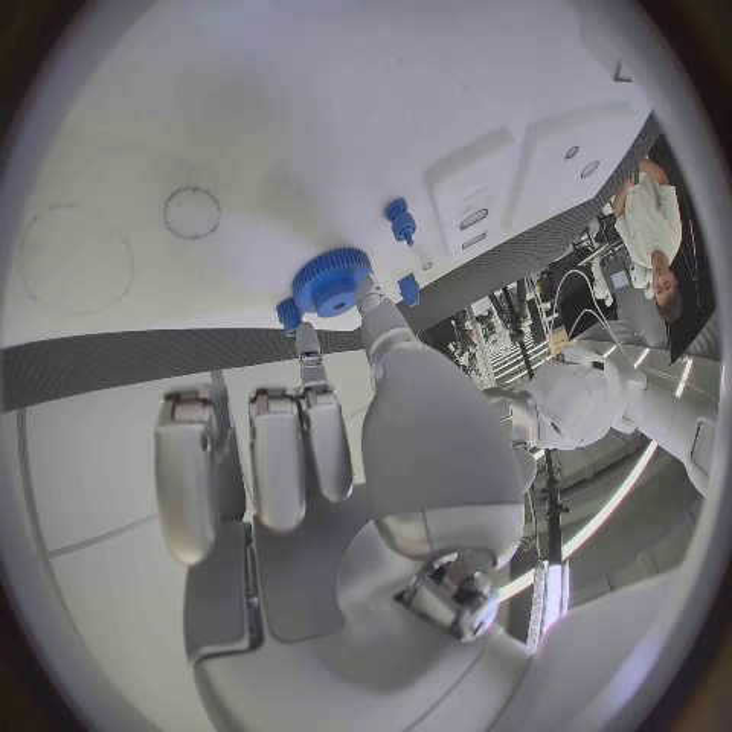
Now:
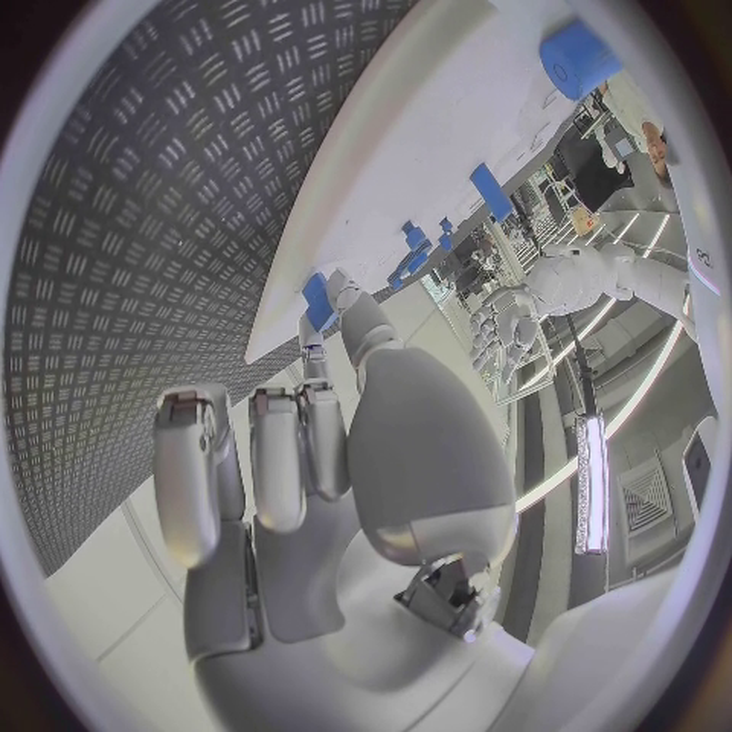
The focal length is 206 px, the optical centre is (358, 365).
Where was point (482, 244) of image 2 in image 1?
[462, 337]
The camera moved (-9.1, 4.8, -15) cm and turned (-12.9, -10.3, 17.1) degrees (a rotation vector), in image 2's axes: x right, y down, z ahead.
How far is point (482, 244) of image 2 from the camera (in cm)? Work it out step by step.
Same point in image 1: (462, 337)
Lens distortion: too large to triangulate
Depth by eye ≈ 150.9 cm
